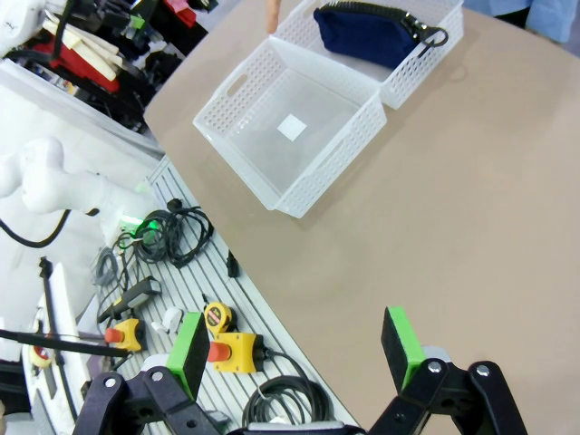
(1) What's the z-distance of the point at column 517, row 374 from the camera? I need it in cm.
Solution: 26.9 cm
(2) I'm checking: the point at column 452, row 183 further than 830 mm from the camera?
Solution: No
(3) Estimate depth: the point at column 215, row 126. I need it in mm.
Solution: 596 mm
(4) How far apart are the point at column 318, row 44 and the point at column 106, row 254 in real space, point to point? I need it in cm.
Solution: 89.0 cm
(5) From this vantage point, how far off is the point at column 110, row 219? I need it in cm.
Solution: 81.8 cm
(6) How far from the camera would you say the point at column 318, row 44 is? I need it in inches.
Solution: 22.6 in
